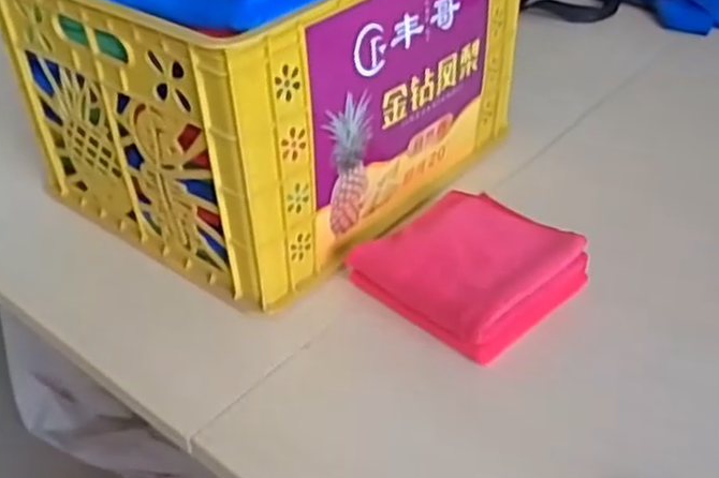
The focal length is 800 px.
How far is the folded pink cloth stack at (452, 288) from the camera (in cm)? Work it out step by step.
Opposite edges: (345, 265), (587, 256)
True size ≈ 23.7 cm
Apparent size = √((587 - 345)² + (265 - 256)²) = 242 px
Distance = focal length × true size / apparent size = 800 × 23.7 / 242 = 78.3 cm
